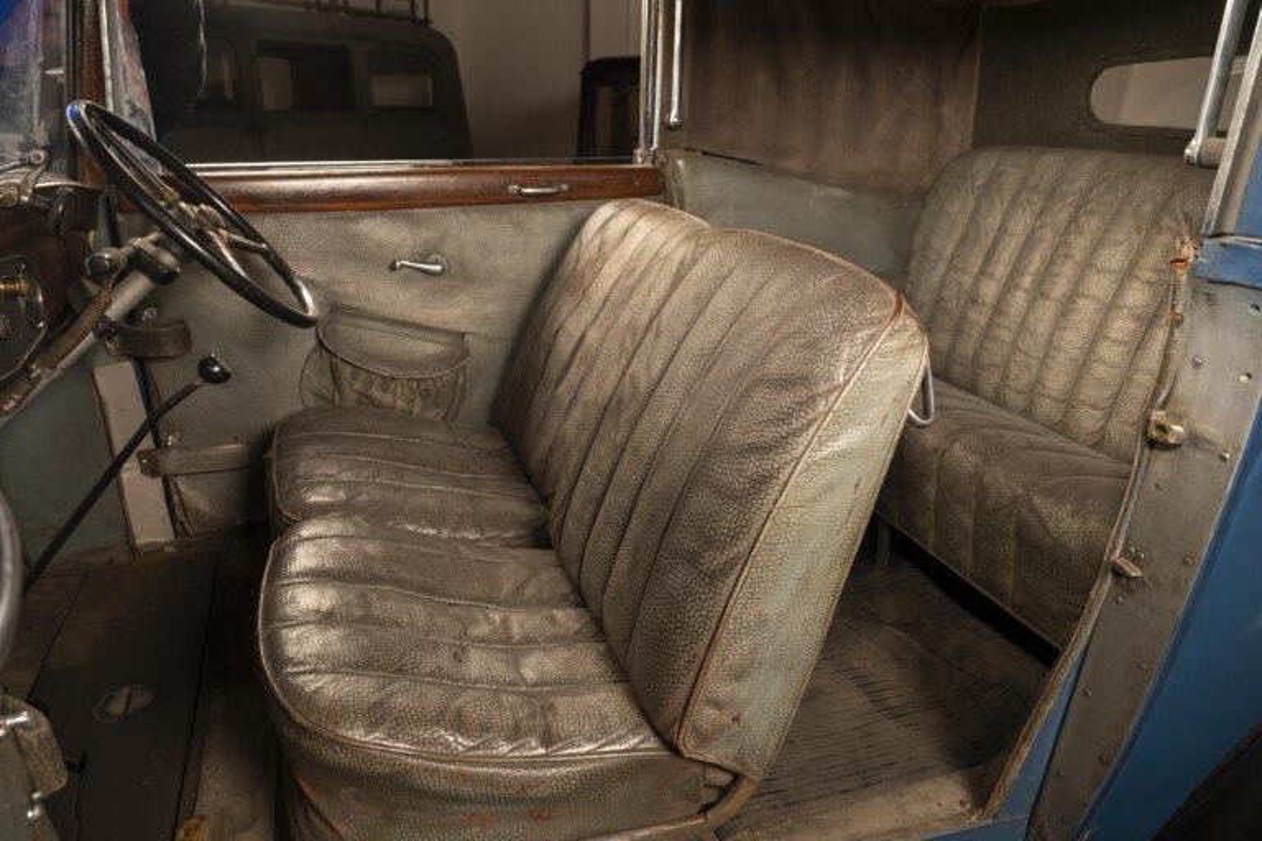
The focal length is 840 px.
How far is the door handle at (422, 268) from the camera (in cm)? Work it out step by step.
Edges: (389, 267), (448, 267)
True size ≈ 11.9 cm
Apparent size = 448 − 389 = 59 px
Depth = focal length × true size ÷ apparent size = 840 × 11.9 ÷ 59 = 169.4 cm
